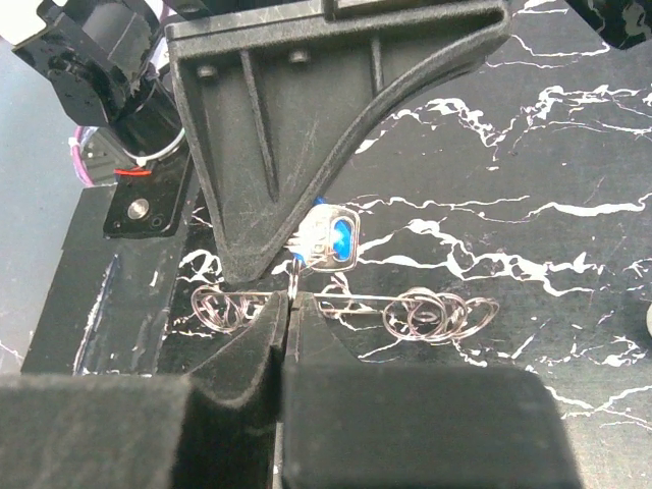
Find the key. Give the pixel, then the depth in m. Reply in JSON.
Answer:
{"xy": [335, 238], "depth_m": 0.159}

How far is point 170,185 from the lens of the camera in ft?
1.23

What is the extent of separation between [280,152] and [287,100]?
1.7cm

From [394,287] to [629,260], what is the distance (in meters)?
0.14

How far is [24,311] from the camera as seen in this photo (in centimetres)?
36.1

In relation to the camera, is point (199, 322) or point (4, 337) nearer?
point (199, 322)

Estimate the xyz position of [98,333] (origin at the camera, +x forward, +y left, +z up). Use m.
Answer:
(0.333, 0.176, -0.069)

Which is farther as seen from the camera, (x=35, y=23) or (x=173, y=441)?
(x=35, y=23)

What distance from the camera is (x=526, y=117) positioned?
0.32 m

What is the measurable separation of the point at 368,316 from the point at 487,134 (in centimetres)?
15.8

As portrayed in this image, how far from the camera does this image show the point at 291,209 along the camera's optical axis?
151mm

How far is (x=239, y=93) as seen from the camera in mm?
142

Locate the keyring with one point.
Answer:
(361, 299)

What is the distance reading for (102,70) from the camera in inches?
11.49

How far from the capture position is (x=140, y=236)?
1.192ft

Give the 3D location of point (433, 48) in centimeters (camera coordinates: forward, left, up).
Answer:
(13.2, -3.2, 5.8)

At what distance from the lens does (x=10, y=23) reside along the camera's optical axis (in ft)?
0.88

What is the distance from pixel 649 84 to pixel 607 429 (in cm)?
23.2

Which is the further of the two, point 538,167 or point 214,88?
point 538,167
